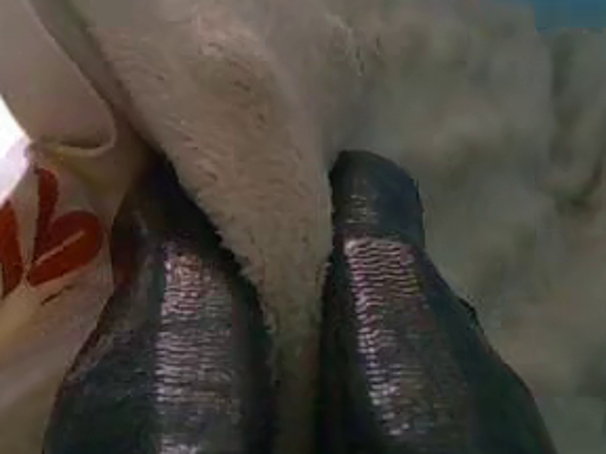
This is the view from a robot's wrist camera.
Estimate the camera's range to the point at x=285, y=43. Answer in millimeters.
Its depth is about 92 millimeters.

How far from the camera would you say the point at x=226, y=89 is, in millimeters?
It's roughly 77 millimeters from the lens.

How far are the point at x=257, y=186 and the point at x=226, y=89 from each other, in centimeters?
That's roughly 1.0 centimeters.

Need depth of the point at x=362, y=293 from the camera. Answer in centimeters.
It's 6.8 centimeters away.

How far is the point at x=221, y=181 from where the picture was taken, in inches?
It's about 2.8 inches away.

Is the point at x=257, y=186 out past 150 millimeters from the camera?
no

